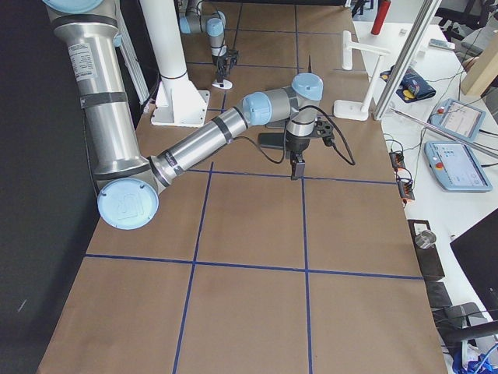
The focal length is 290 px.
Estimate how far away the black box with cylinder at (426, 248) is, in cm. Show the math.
Edge pixels: (420, 220), (432, 277)
Actual size ≈ 22.2 cm
Size in pixels = √((432 − 420)² + (277 − 220)²) = 58 px
Distance from the camera = focal length × actual size / size in pixels = 290 × 22.2 / 58 = 111.0 cm
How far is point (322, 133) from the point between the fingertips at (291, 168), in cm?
17.3
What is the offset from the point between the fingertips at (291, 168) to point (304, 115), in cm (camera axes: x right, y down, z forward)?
0.2, -12.3, -21.3
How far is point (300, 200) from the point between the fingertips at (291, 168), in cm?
27.0
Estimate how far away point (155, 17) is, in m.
1.06
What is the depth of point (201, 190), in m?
1.20
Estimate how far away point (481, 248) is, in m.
0.88
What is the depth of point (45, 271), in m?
0.98
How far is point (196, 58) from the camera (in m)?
1.75
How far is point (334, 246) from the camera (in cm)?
105.7
